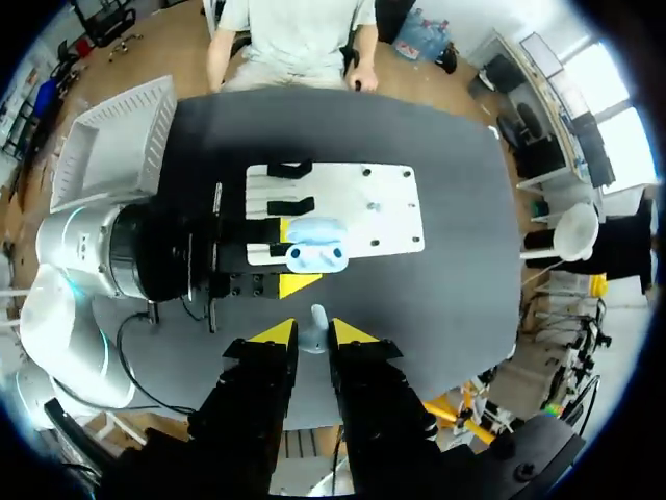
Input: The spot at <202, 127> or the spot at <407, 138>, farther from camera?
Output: The spot at <407, 138>
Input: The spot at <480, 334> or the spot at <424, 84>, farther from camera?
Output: The spot at <424, 84>
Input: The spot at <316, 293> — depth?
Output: 33.8 centimeters
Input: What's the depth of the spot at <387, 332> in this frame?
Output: 34.9 centimeters
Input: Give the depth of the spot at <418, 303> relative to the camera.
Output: 36.2 centimeters
